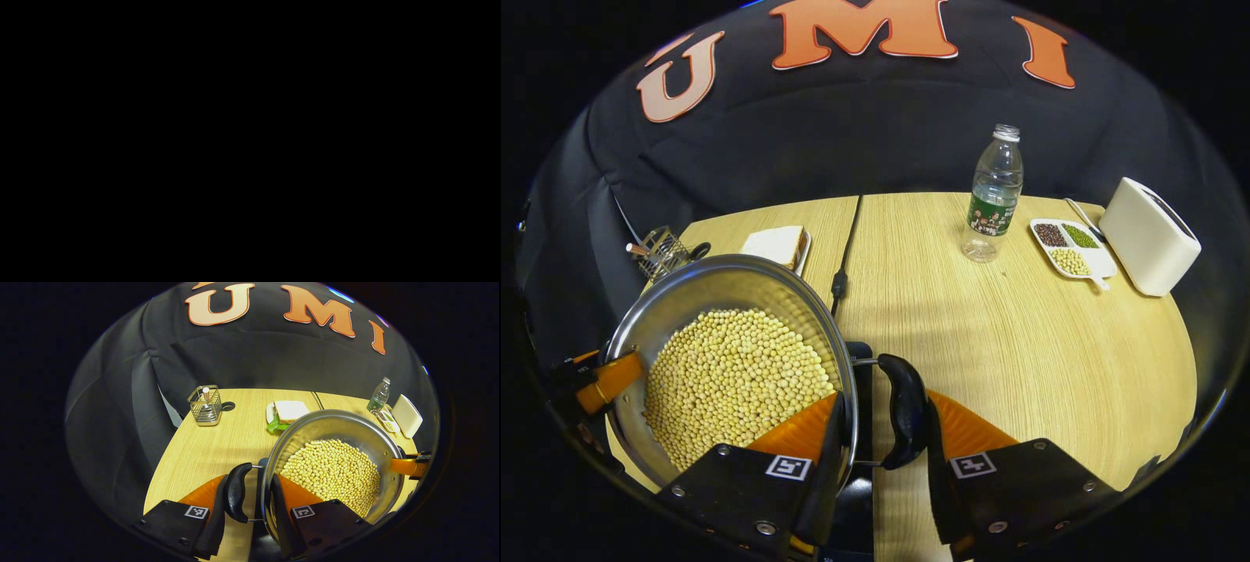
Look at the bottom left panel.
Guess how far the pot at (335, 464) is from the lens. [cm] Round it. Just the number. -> 18
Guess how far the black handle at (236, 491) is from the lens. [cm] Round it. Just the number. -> 11
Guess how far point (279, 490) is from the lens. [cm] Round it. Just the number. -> 10
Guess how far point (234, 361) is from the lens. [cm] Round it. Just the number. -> 46
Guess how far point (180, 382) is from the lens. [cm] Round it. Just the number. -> 51
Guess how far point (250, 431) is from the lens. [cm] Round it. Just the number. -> 38
